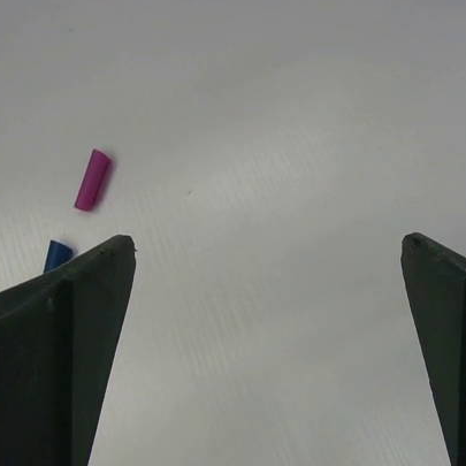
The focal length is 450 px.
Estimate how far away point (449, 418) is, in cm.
11.2
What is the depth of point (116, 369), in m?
0.28
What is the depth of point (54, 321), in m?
0.10
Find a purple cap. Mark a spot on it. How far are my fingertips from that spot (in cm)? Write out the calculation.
Where the fingertips would meet: at (266, 244), depth: about 15.0 cm
Purple cap: at (99, 163), depth: about 30.5 cm
Ahead = object depth - fingertip depth = 30.5 - 15.0 = 15.5 cm
Right of the fingertips: about -11.4 cm
Down from the fingertips: about -3.7 cm
Straight-line distance = sqrt(ahead^2 + right^2 + down^2) = sqrt(15.5^2 + (-11.4)^2 + (-3.7)^2) = 19.6 cm
